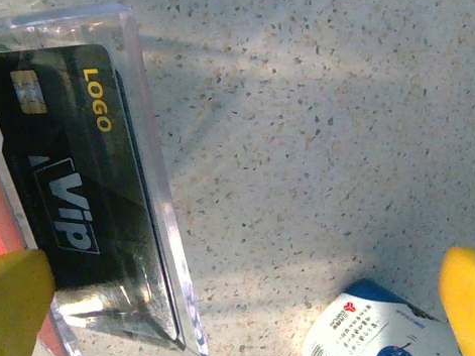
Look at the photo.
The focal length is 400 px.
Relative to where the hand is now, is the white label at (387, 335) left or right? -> Right
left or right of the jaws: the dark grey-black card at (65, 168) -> Left
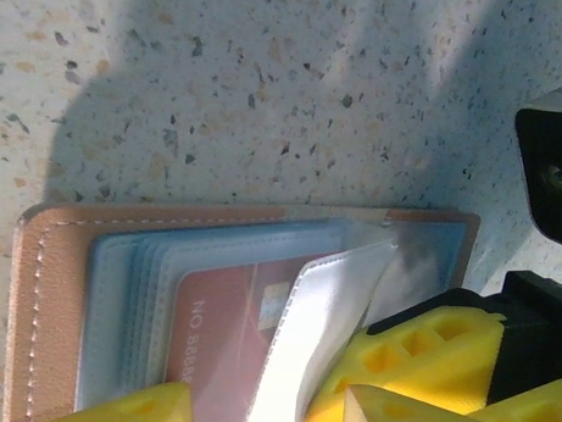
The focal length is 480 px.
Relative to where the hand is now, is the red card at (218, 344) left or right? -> Left
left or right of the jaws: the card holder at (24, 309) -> Left
